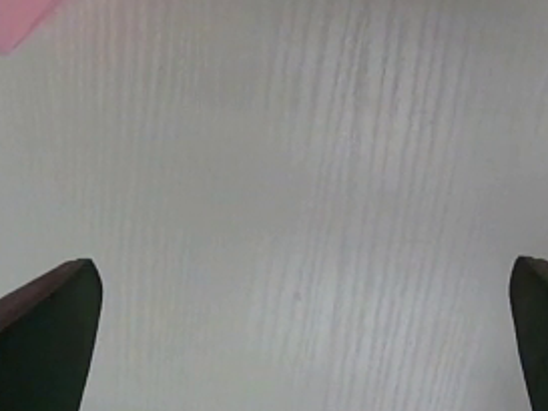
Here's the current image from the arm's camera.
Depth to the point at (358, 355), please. 32.4 cm or so.
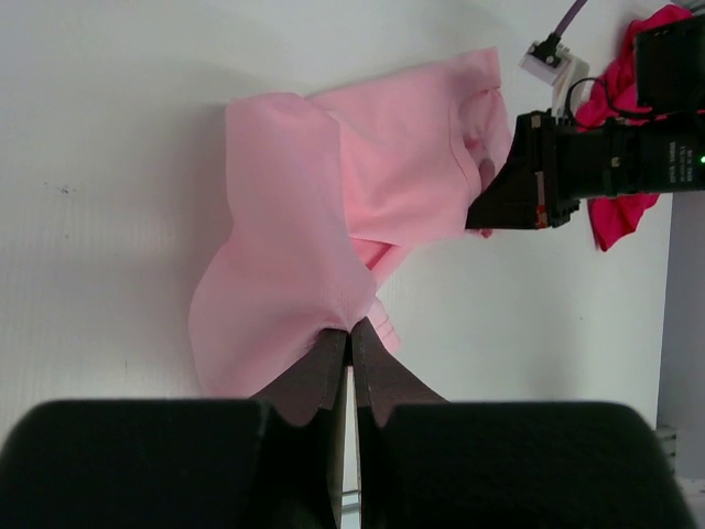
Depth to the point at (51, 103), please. 30.6 cm or so.
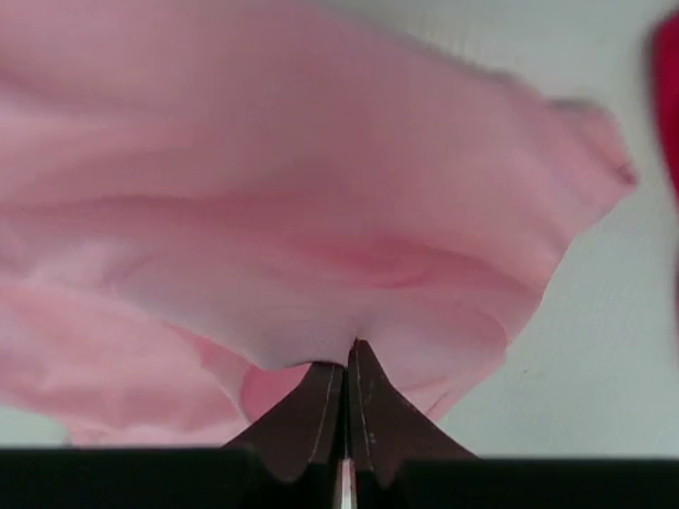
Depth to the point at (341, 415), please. 9.9 cm or so.
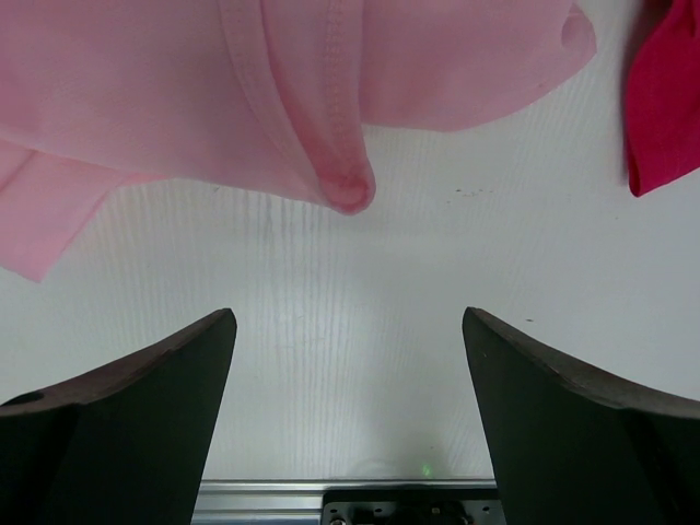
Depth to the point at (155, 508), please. 9.1 cm or so.
